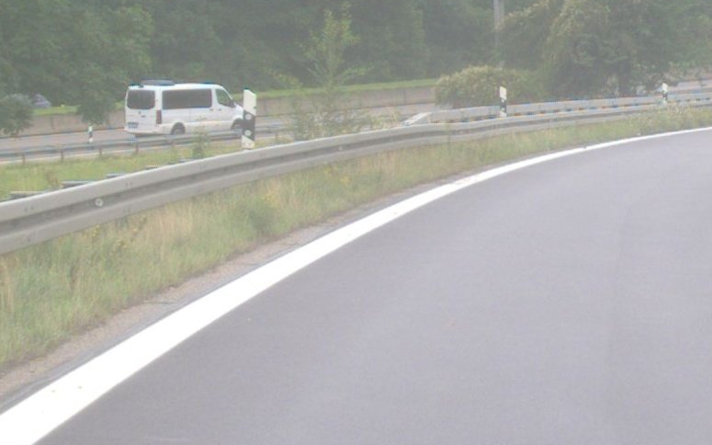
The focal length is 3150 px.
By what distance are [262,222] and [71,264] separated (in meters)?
6.62

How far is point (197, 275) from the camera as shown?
71.9 ft

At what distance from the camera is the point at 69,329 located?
1725 centimetres

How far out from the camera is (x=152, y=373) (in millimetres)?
16030

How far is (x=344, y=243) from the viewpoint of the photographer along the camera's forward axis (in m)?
27.9

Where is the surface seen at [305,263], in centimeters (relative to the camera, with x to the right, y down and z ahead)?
(-40, 32, 2494)

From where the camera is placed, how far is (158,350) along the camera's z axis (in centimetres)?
1732

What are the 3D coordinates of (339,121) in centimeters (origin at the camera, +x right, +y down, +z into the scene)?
(-20, -123, 3895)

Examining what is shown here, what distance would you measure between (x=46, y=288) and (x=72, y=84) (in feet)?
119

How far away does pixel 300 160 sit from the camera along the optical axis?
104ft

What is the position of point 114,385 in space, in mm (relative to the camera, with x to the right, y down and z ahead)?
(-1173, 788, 15411)

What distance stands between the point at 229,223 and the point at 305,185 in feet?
18.4

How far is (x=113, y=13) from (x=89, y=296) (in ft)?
122

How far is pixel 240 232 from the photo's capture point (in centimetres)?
2548

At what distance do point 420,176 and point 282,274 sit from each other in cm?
1680

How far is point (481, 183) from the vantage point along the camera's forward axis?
42.4m

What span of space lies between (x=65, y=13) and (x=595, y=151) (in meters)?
13.1

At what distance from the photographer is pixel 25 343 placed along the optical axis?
16279 millimetres
